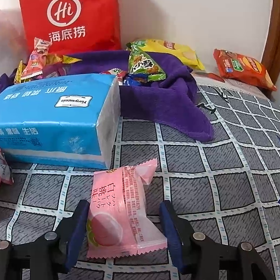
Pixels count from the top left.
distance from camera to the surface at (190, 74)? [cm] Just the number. 20.7
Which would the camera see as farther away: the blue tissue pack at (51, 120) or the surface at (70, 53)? surface at (70, 53)
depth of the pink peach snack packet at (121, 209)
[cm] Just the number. 9.4
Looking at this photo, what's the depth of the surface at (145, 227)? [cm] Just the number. 9.1
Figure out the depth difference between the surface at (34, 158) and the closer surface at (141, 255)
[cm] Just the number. 4.3
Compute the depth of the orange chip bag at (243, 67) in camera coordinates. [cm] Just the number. 35.2
